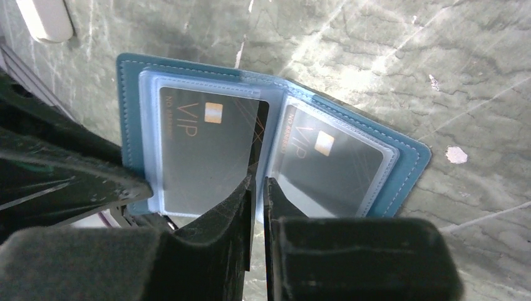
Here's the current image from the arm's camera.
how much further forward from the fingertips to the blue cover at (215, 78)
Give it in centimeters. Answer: 2.7
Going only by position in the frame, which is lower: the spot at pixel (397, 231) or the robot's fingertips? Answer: The spot at pixel (397, 231)
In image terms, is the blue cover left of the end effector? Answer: Yes
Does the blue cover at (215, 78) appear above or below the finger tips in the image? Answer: Above
